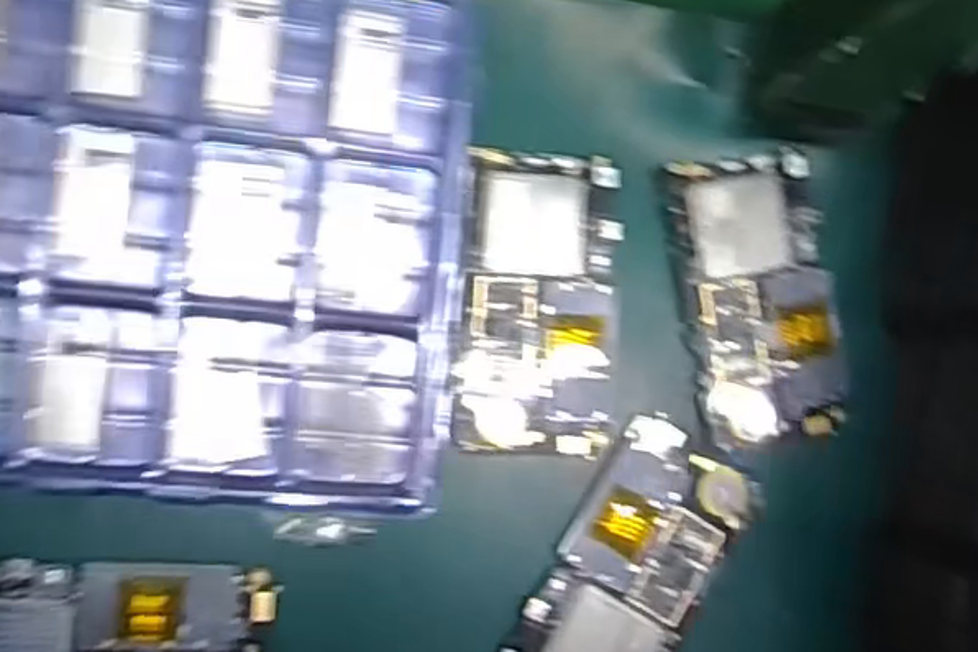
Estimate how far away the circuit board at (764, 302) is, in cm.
43.2
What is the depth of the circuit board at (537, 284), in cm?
41.2
